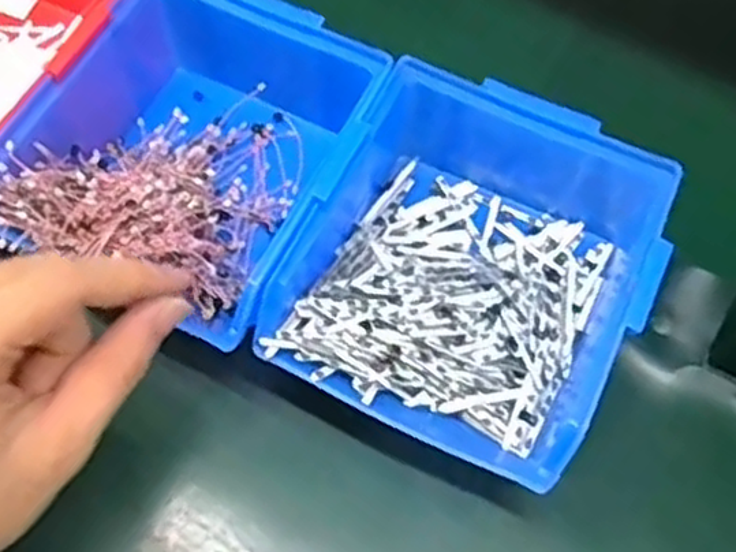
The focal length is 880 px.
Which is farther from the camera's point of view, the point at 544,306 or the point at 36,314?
the point at 544,306

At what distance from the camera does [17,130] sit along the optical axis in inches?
13.47

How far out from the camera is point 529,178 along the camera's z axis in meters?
0.40

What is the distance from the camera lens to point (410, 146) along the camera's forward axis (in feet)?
1.33

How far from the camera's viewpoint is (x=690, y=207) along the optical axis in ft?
2.05

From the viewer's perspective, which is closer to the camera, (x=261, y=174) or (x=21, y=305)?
(x=21, y=305)

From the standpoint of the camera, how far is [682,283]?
39.4 centimetres

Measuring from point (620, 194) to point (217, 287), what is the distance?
18.0 centimetres

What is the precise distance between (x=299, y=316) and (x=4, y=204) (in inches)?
4.77

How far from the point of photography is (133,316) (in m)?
0.29

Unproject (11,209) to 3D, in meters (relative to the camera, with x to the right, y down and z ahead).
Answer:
(-0.136, -0.025, 0.332)

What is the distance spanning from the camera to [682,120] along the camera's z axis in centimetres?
62.5

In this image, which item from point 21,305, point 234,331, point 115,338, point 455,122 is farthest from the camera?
point 455,122

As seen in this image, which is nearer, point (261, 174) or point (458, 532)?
point (458, 532)

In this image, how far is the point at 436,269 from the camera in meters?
0.38

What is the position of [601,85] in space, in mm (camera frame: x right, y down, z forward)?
(170, -139, 648)

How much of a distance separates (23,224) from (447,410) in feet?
0.58

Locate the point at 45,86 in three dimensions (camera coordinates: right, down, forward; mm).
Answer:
(-130, -76, 349)

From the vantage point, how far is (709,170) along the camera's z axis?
61.3cm

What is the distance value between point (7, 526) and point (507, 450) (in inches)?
7.05

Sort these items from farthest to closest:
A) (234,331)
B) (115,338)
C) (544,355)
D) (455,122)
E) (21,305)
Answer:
(455,122) → (544,355) → (234,331) → (115,338) → (21,305)

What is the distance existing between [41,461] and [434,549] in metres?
0.16

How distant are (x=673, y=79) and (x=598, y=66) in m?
0.05
